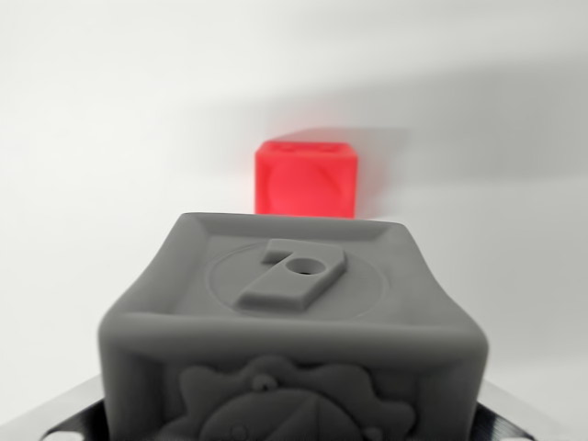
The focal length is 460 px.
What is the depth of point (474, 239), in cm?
30.6
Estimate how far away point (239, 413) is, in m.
0.073
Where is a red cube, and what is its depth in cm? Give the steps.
Pixel: (303, 178)
Edges: (256, 177), (356, 180)
Apparent span = sqrt((356 - 256)^2 + (180 - 177)^2) = 100 px
True span ≈ 5.3 cm
Distance = focal length * true span / apparent span = 460 * 5.3 / 100 = 24.4 cm
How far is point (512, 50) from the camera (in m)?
0.274
